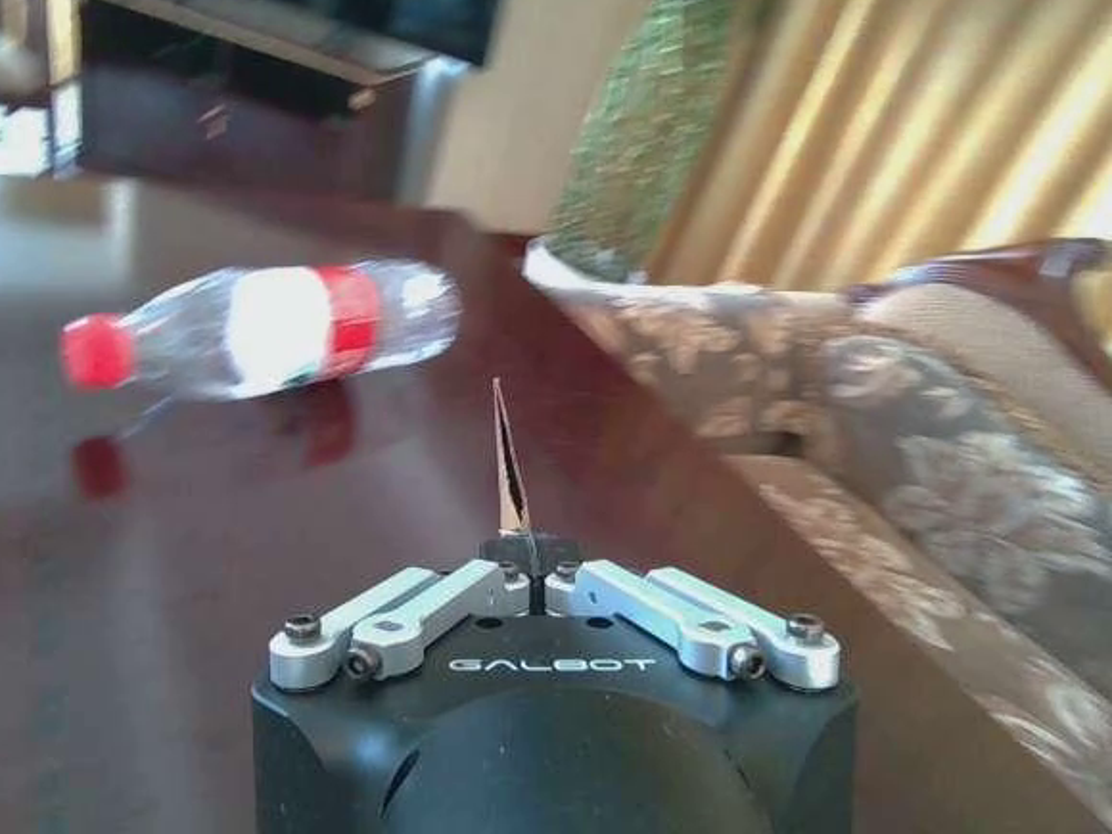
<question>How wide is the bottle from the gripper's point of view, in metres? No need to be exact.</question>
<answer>About 0.06 m.</answer>
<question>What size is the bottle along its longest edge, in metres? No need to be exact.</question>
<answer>It comes to about 0.21 m.</answer>
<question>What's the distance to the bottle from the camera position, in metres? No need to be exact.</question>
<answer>Looks like 0.36 m.</answer>
